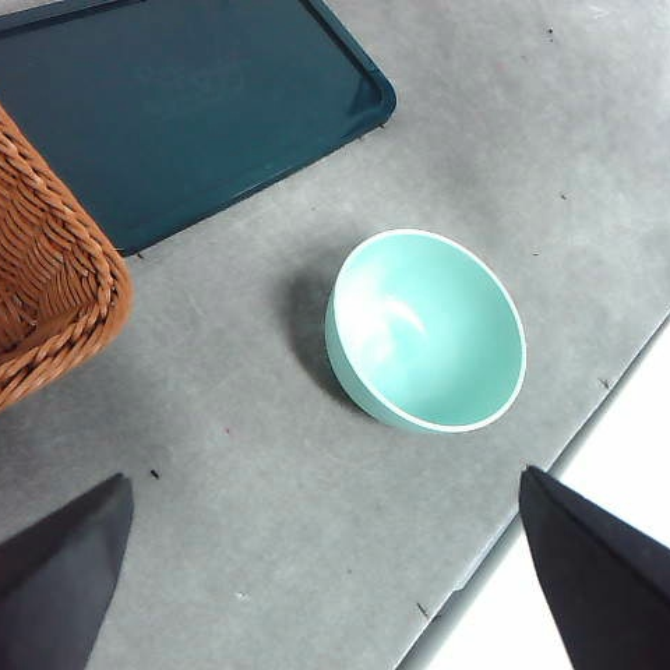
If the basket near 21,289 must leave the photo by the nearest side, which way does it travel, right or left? left
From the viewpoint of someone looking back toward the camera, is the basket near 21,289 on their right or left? right
